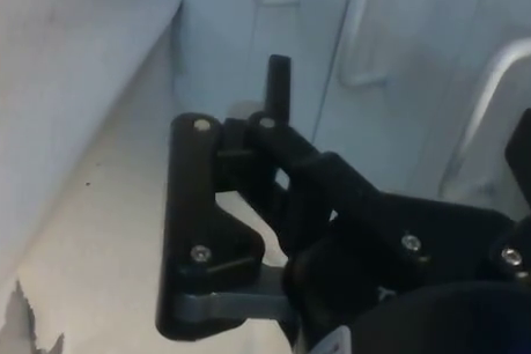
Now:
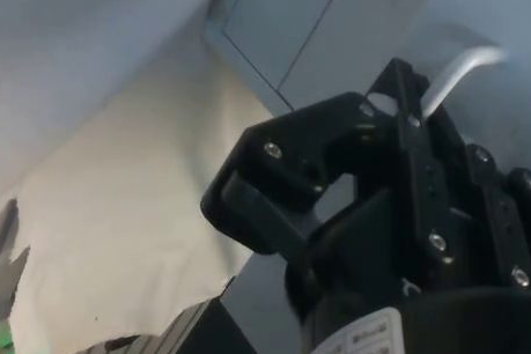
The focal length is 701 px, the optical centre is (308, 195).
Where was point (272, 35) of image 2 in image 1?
[220, 81]
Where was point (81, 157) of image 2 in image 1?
[86, 239]
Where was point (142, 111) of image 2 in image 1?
[140, 183]
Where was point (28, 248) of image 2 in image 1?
[62, 336]
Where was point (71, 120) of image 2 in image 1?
[39, 205]
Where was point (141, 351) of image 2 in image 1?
out of view
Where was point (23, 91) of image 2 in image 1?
out of view
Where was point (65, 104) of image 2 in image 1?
[26, 190]
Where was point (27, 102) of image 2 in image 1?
out of view
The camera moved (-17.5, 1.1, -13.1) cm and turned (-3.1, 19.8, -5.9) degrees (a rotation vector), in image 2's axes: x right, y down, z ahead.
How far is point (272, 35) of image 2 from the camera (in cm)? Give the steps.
In image 1: (220, 81)
Lens distortion: small
Corrected for the turn = (220, 81) rotated by (3.1, -19.8, 5.9) degrees = (-34, 3)
Disparity in x = -34 − 272 = -306 px
Pixels from centre = -34 − 308 = -342 px
Depth = (focal length × move right − pixels from centre × move ahead) / disparity = (701 × (-17.5) − (-342) × (-13.1)) / (-306) = (-12267.5 − 4480.2) / (-306) = -16747.7 / (-306) = 54.7 cm
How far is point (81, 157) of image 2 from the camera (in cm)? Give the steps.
In image 1: (86, 239)
Lens distortion: small
Corrected for the turn = (86, 239) rotated by (3.1, -19.8, 5.9) degrees = (-229, 164)
Disparity in x = -229 − 81 = -310 px
Pixels from centre = -229 − 308 = -537 px
Depth = (focal length × move right − pixels from centre × move ahead) / disparity = (701 × (-17.5) − (-537) × (-13.1)) / (-310) = (-12267.5 − 7034.7) / (-310) = -19302.2 / (-310) = 62.3 cm
